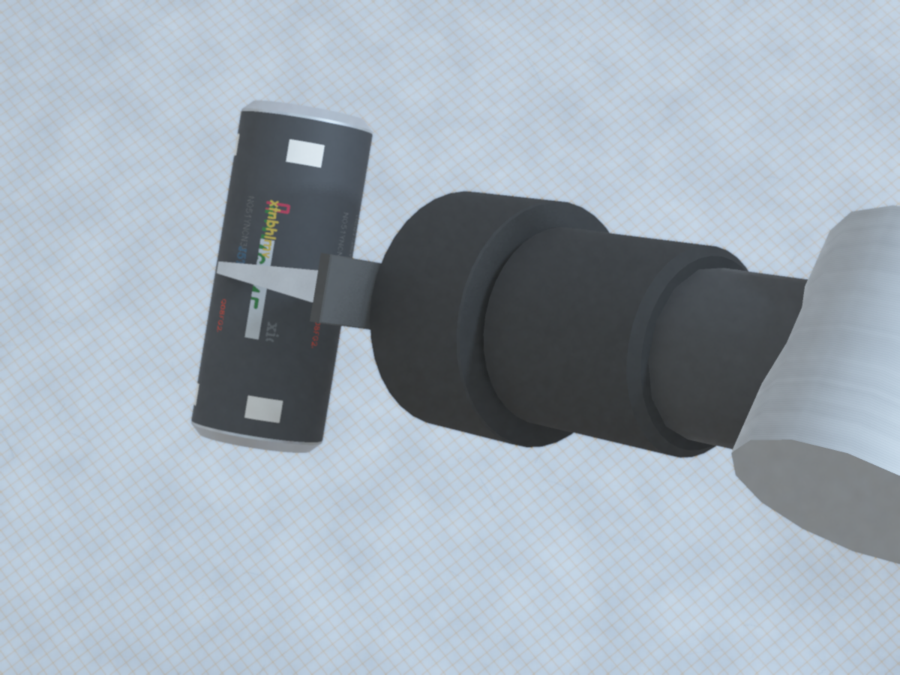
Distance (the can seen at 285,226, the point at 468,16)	4 feet
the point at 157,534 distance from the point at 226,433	3 feet
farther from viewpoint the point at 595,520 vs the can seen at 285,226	The point at 595,520
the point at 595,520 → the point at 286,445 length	3 feet
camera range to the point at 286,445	2 feet
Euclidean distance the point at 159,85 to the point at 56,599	2 feet
